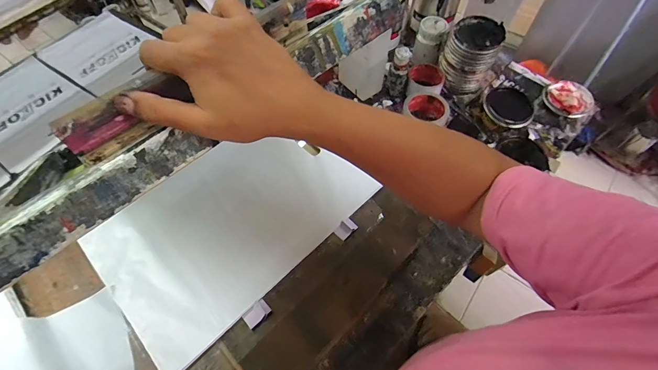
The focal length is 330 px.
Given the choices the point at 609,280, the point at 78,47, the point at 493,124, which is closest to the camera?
the point at 609,280

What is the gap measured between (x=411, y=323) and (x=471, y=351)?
0.751 ft

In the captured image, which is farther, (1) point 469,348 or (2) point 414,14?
(2) point 414,14

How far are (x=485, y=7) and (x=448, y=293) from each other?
0.936 m

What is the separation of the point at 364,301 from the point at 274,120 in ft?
1.292

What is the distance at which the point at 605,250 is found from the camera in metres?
0.245

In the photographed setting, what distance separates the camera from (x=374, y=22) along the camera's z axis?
13.96 inches

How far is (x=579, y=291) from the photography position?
25.9cm

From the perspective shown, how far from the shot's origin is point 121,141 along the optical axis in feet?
0.908

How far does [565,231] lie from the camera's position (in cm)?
26.9

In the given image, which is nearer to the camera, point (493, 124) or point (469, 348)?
point (469, 348)

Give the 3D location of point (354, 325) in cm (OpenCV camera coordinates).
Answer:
(4.2, 22.8, 53.2)

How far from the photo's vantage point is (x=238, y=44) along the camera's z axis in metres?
0.257

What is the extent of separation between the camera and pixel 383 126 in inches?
11.81

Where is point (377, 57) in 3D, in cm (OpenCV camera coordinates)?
(10.4, -27.3, 70.5)

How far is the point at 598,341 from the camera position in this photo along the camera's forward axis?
22.5 cm

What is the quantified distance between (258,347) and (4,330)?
393 mm

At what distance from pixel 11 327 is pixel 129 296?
170 millimetres

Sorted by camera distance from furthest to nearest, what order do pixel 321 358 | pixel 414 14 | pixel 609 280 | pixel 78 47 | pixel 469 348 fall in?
1. pixel 78 47
2. pixel 414 14
3. pixel 321 358
4. pixel 469 348
5. pixel 609 280

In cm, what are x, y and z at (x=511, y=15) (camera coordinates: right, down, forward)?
(39.7, -36.9, 71.4)

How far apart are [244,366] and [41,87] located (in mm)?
1515

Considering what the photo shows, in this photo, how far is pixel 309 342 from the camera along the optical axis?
1.725 ft

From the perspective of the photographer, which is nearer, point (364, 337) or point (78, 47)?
point (364, 337)
